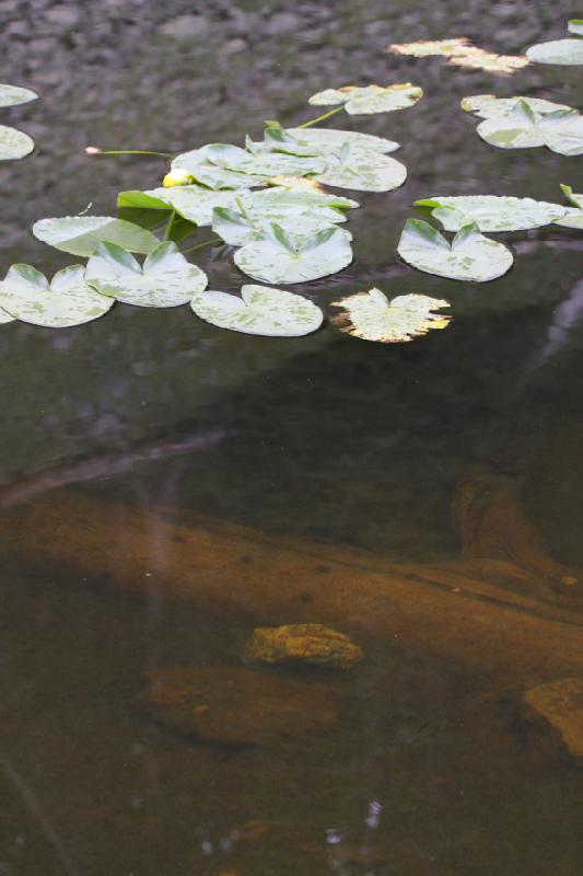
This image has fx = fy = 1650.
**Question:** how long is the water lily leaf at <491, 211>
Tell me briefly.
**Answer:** 0.28 m or so.

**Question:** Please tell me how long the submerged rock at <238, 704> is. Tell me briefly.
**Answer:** Somewhere around 0.25 m.

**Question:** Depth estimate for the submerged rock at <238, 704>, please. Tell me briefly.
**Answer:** 2.07 m from the camera.

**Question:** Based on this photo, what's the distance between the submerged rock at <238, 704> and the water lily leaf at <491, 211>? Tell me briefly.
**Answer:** I get 1.32 m.

